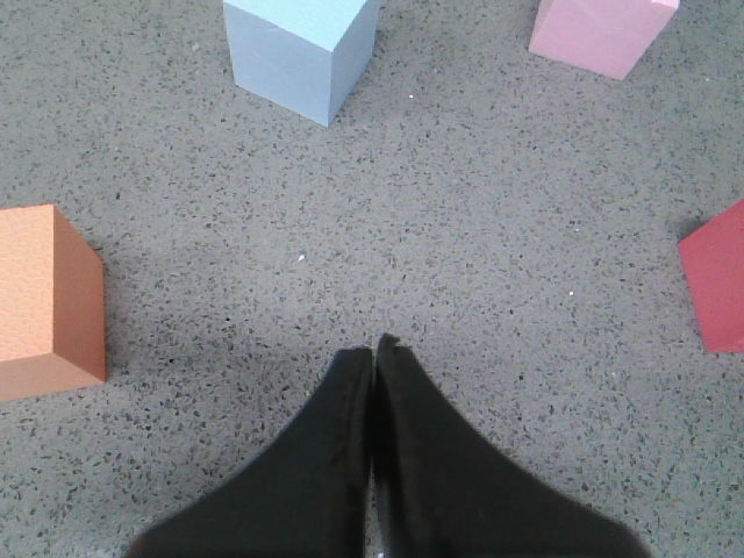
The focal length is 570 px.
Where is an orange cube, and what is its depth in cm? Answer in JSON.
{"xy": [52, 320], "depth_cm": 20.7}
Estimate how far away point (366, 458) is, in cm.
9.3
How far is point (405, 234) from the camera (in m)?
0.30
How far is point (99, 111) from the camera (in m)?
0.31
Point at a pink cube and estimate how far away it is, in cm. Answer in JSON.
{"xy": [598, 35], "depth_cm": 33.8}
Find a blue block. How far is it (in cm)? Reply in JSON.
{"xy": [300, 52], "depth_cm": 28.1}
